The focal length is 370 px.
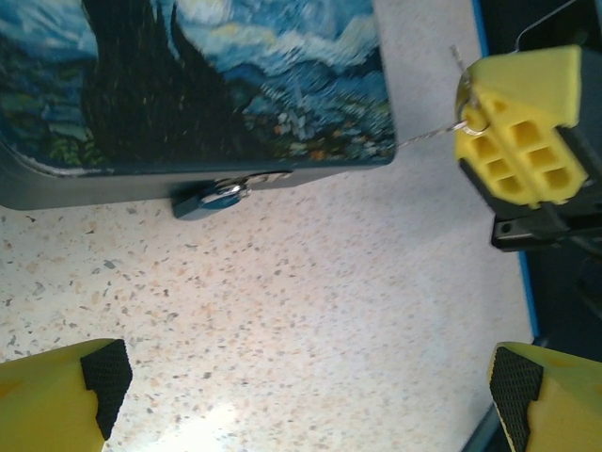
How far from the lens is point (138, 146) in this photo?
0.101m

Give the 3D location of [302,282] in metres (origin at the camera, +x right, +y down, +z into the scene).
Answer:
(0.001, 0.038, 0.240)

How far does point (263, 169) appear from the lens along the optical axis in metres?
0.134

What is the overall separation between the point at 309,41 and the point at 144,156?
0.311ft

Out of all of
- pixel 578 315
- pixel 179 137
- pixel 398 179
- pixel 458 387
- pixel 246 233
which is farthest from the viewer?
pixel 578 315

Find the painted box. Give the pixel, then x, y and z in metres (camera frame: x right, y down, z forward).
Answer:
[216,85], at (-0.028, -0.047, 0.122)

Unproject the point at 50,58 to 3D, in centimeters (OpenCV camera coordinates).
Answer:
(-6.1, -4.1, 8.8)

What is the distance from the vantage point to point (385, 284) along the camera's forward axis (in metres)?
0.305

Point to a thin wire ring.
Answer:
(467, 120)

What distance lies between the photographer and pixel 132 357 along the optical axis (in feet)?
0.533

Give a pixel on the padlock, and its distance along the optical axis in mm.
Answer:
[211, 199], 166 mm

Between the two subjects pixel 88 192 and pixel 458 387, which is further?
pixel 458 387

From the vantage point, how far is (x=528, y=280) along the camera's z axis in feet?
1.976

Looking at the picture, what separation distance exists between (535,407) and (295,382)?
16.9cm

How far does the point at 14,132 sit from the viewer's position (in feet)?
0.269

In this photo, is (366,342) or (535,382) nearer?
(535,382)

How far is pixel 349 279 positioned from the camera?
0.274 metres

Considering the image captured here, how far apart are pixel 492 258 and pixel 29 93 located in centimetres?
51.8

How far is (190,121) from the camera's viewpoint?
0.113 metres

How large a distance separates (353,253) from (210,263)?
0.405ft
